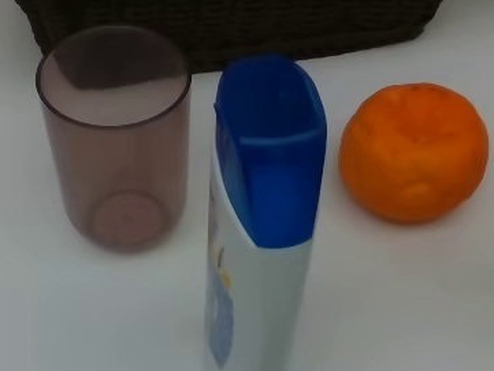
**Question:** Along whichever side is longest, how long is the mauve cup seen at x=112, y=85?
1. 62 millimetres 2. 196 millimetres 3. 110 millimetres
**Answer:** 3

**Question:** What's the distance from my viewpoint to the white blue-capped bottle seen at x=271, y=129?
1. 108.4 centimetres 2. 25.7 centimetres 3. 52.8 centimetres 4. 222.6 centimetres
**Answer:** 2

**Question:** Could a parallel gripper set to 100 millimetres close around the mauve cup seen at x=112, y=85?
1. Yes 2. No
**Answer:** 1

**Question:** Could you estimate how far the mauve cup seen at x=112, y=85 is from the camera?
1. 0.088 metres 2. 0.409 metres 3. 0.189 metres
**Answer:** 2

